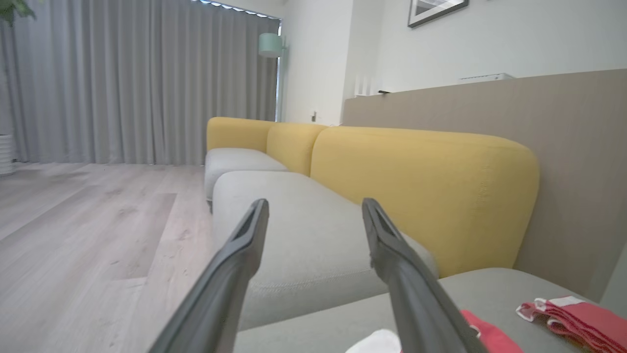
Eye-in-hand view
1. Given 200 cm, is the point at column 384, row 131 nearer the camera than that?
Yes.
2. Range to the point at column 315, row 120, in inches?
87.8
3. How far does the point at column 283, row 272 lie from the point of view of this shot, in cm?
50.8
